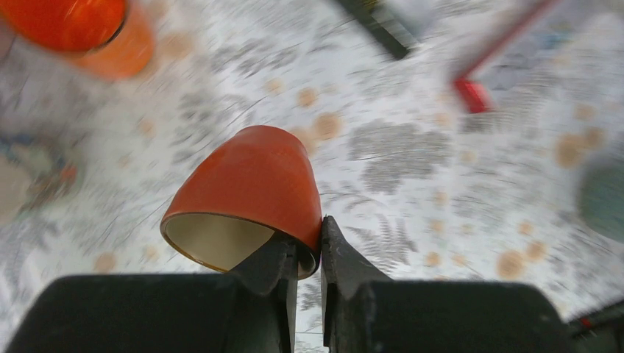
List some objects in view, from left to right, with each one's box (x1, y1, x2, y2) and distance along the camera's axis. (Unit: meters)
patterned ceramic cup: [0, 133, 82, 224], 0.237 m
red and white box: [453, 0, 598, 113], 0.352 m

